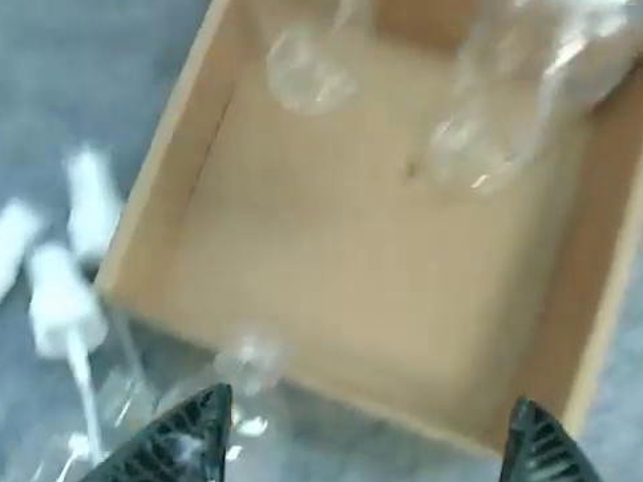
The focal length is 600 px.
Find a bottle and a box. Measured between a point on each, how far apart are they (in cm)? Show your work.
Bottle: pixel (551, 43), depth ≈ 14.8 cm
Box: pixel (428, 308), depth ≈ 22.3 cm
Offset across the image ≈ 6.9 cm
Depth offset = 22.3 − 14.8 = 7.5 cm
Distance = √(offset across the image² + depth offset²) = √(6.9² + 7.5²) = 10.2 cm
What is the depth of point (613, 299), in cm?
18.3
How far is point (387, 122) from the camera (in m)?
0.24
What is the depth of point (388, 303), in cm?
22.4
